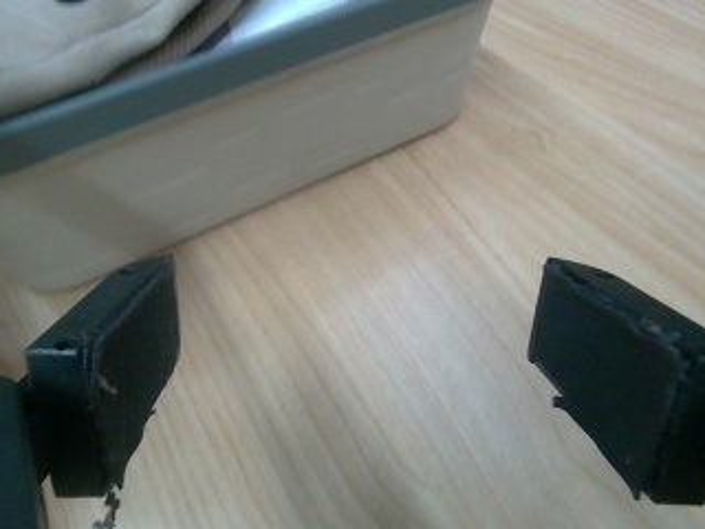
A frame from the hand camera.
(1) Distance of pixel x=686, y=433 from the lens (metres)? Number only.
Solution: 0.068
(2) Which is nearer in depth, pixel x=276, y=481 or pixel x=219, y=316?
Solution: pixel x=276, y=481
(3) For this image, determine the depth of pixel x=76, y=164. Give it in metres. Number only.
Solution: 0.155
(4) how much farther is pixel x=701, y=265 compared to pixel x=615, y=307
Give it in metres. Number only.
Solution: 0.137
(5) What distance is pixel x=190, y=120 from the camera at (metres)? Number only.
Solution: 0.167
(6) distance from pixel x=190, y=120 to pixel x=701, y=265 (metres)? Number only.
Solution: 0.216
